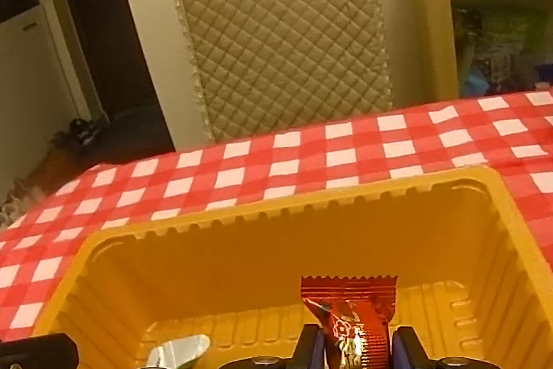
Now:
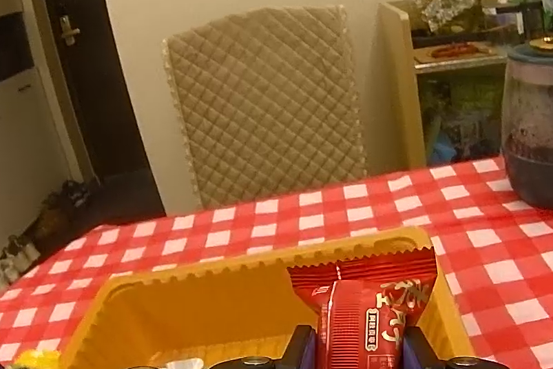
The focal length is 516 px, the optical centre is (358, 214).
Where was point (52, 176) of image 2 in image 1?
[59, 116]
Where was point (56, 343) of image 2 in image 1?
[37, 308]
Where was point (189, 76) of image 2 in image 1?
[199, 1]
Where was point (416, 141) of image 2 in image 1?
[449, 71]
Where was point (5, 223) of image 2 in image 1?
[10, 166]
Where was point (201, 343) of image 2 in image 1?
[208, 312]
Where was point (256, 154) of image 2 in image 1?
[272, 84]
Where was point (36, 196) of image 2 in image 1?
[42, 137]
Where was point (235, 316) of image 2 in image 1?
[251, 278]
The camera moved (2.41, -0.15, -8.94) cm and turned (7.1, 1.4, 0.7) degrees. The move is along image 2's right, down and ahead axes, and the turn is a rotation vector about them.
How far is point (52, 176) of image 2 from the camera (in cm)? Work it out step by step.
Match in image 1: (59, 116)
Lens distortion: too large to triangulate
Depth by eye ≈ 272.7 cm
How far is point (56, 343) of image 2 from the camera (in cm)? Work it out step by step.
Match in image 1: (37, 308)
Lens distortion: too large to triangulate
Depth by eye ≈ 43.4 cm
